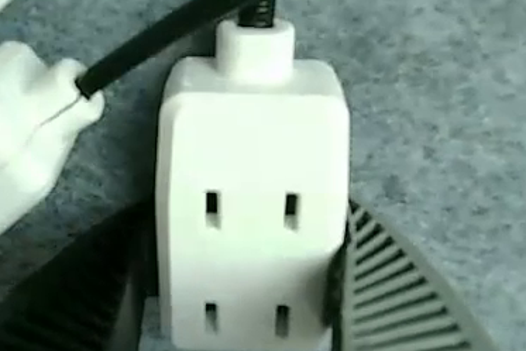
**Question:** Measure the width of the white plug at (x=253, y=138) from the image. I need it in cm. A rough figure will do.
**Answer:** approximately 3 centimeters

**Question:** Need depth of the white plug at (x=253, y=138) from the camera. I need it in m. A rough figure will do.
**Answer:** approximately 0.09 meters

